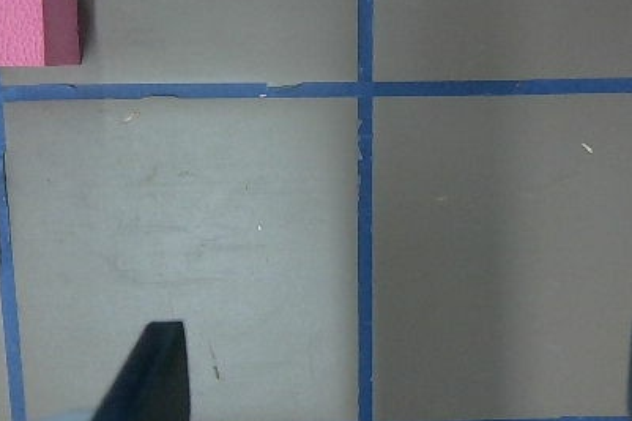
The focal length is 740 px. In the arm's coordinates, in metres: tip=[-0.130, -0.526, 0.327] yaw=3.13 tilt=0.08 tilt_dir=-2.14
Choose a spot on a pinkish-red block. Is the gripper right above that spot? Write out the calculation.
Pinkish-red block: at (3, 10)
Where the gripper would land: (361, 145)
Gap right in the picture: about -0.200 m
Gap up in the picture: about 0.086 m
Picture right, in the arm's axes = (cos(yaw), sin(yaw)) = (cos(3.13), sin(3.13)) = (-1.000, 0.012)
Picture up, in the arm's axes = (-sin(yaw), cos(yaw)) = (-0.012, -1.000)
Move = gap right * picture right + gap up * picture up = -0.200 * (-1.000, 0.012) + 0.086 * (-0.012, -1.000) = (0.199, -0.088) m
New position = tip + move = (-0.130, -0.526) + (0.199, -0.088) = (0.069, -0.614) m
Length of the move = sqrt(0.199^2 + (-0.088)^2) = 0.218 m
Lined up (within 0.02 m)? 0.218 >= 0.02, so no
